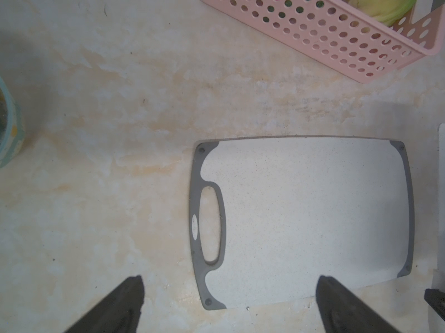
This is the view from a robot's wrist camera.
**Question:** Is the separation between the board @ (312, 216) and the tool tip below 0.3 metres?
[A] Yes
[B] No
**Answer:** A

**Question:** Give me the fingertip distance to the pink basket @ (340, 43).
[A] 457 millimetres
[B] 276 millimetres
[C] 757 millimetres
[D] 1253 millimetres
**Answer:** B

